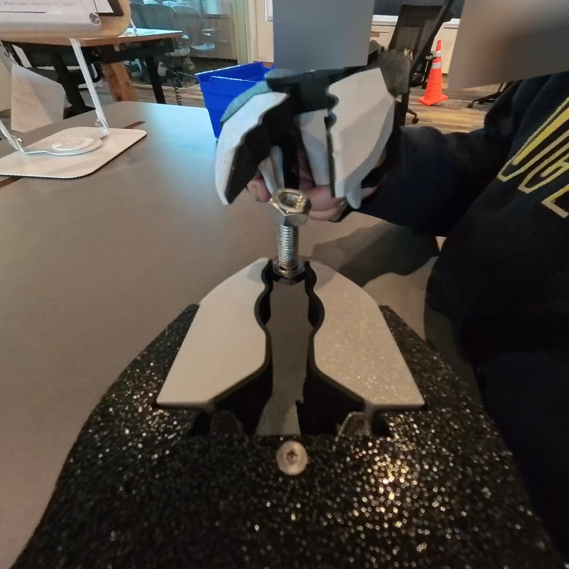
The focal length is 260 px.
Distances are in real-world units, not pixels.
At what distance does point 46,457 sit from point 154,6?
6.561 metres

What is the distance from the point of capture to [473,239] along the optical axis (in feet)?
0.603

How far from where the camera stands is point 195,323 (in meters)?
0.087

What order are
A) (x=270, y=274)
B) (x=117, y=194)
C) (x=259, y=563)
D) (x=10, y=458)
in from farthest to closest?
(x=117, y=194)
(x=10, y=458)
(x=270, y=274)
(x=259, y=563)

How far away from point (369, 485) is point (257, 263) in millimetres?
92

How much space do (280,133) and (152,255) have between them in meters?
0.194

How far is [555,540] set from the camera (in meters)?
0.104

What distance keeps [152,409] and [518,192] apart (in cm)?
22.8

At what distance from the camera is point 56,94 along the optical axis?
6.494 ft

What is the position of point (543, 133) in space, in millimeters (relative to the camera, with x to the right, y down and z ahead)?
(162, -95, 155)

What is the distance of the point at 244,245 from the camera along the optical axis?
0.932ft

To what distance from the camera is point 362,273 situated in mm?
257

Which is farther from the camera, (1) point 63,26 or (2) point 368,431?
(1) point 63,26

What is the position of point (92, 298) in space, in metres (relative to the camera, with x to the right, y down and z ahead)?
(-0.169, 0.012, 0.229)

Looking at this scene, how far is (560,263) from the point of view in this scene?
12.8 centimetres

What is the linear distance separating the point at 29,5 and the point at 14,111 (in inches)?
97.56

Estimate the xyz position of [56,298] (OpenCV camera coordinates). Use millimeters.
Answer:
(-200, 11, 229)

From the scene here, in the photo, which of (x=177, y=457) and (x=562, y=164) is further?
(x=562, y=164)

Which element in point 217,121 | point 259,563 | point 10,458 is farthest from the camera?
point 217,121

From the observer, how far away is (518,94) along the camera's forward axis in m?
0.225

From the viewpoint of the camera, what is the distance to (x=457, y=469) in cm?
5.2

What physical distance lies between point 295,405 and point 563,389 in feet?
0.435

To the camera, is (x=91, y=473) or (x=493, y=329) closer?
(x=91, y=473)
